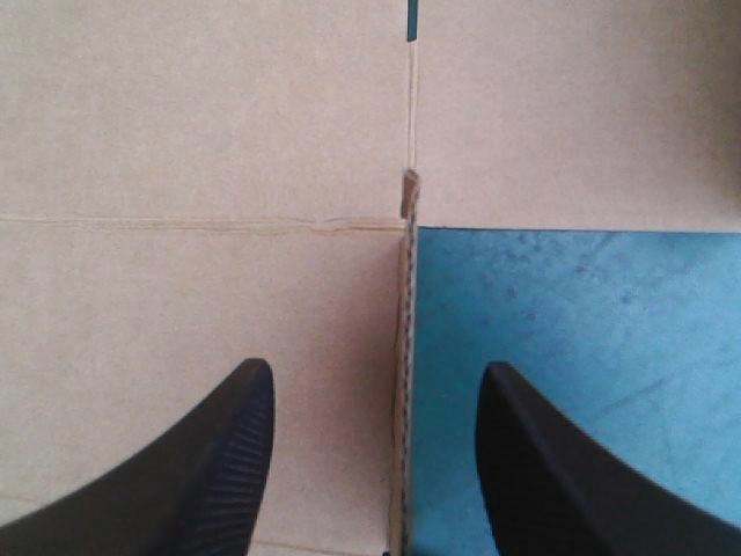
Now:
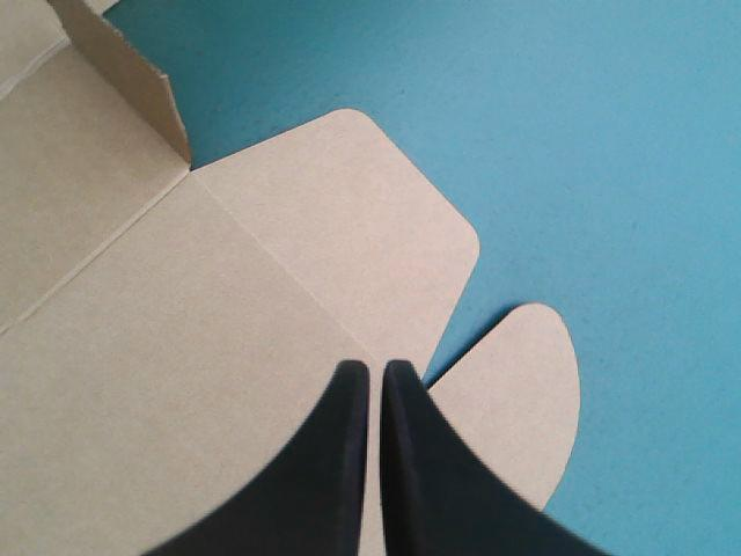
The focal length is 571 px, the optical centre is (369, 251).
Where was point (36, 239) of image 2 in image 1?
[178, 306]
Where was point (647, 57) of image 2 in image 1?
out of view
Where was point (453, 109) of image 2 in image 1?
out of view
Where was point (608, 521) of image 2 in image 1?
out of view
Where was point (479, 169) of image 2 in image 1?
out of view
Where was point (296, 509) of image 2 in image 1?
on the gripper
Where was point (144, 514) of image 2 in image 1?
out of view
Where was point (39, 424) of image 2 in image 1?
out of view
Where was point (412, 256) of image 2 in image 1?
out of view
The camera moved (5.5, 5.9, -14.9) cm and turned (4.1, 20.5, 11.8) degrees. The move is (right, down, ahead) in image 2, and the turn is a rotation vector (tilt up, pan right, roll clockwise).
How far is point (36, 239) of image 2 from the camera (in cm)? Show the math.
Match in image 1: (178, 306)
Lens distortion: small
Corrected for the turn = (178, 306) rotated by (-4.1, -20.5, -11.8) degrees = (-71, 435)
Disparity in y = 435 - 239 = 196 px
Pixels from centre = 435 - 251 = 184 px
Depth = (focal length * move down - pixels from centre * move ahead) / disparity = (571 * 5.9 - 184 * (-14.9)) / 196 = (3368.9 - (-2741.6)) / 196 = 6110.5 / 196 = 31.2 cm
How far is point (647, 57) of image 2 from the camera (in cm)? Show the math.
Match in image 1: out of view, so can't triangulate
Estimated depth ~ 38.0 cm
